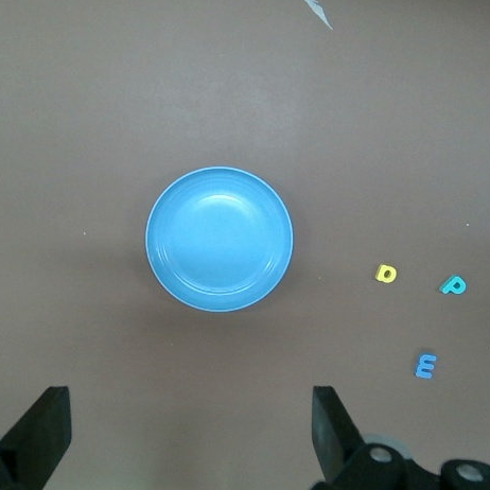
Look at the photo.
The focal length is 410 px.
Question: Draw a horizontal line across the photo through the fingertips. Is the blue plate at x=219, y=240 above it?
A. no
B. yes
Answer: B

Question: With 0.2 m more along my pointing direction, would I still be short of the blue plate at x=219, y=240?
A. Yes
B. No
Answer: A

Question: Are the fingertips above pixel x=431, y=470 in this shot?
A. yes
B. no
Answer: A

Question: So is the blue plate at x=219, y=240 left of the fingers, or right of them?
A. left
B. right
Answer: B

